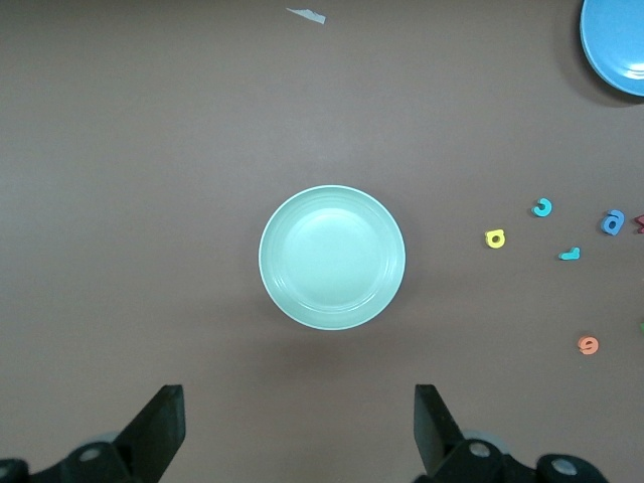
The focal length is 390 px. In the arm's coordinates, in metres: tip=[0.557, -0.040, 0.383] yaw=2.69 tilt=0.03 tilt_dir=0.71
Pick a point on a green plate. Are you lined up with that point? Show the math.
Green plate: at (332, 259)
Going straight down, the gripper lands at: (321, 257)
Error right in the image ≈ 0.015 m
Error up in the image ≈ -0.002 m
Image right, in the arm's axes = (cos(yaw), sin(yaw)) = (cos(2.69), sin(2.69)) = (-0.900, 0.436)
Image up, in the arm's axes = (-sin(yaw), cos(yaw)) = (-0.436, -0.900)
Move = error right * image right + error up * image up = 0.015 * (-0.900, 0.436) + (-0.002) * (-0.436, -0.900) = (-0.013, 0.008) m
Target = tip + move = (0.557, -0.040) + (-0.013, 0.008) = (0.544, -0.032) m
Distance to move = sqrt((-0.013)^2 + 0.008^2) = 0.015 m
Lined up (within 0.02 m)? 0.015 < 0.02, so yes
